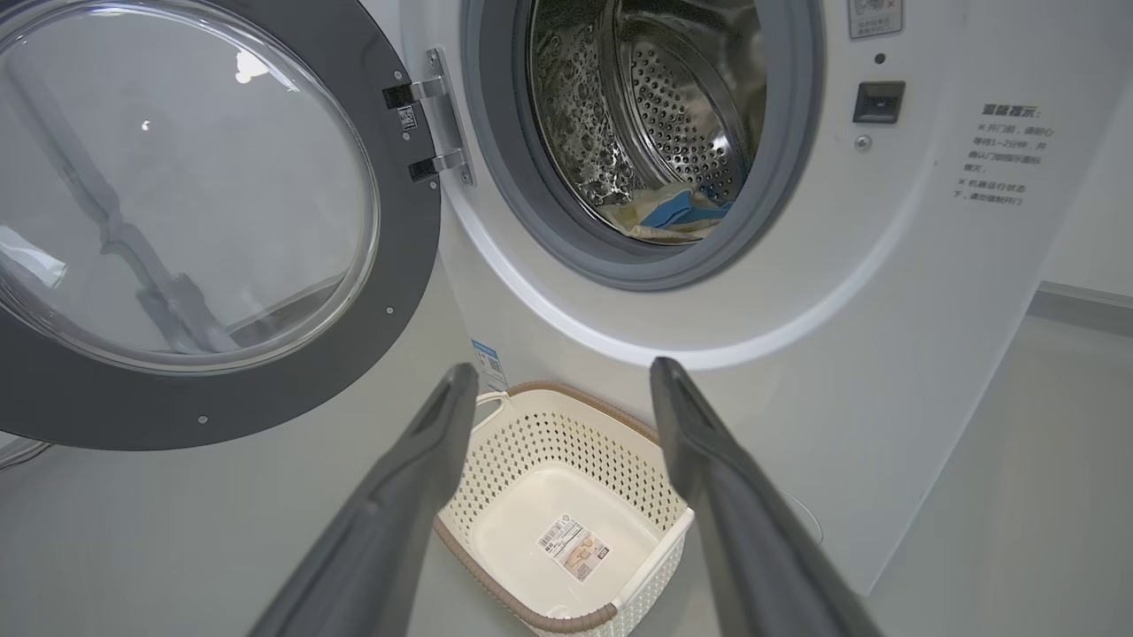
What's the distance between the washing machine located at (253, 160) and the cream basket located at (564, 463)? 501 millimeters
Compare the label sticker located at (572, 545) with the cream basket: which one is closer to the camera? The label sticker
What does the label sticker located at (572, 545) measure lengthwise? 72 millimeters
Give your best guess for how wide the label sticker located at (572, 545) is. 50 millimeters
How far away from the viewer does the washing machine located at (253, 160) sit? 373 millimeters
